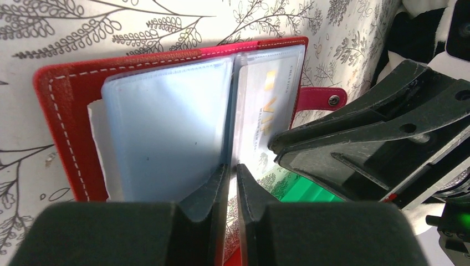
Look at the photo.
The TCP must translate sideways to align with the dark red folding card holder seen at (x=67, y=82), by 0.05 m to the left.
